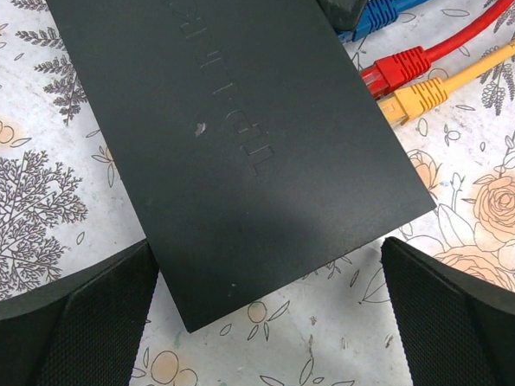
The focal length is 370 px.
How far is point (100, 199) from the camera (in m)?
0.16
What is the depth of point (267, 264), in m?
0.13
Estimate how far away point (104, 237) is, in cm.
15.9
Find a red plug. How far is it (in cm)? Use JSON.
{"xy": [402, 67], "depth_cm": 15.2}
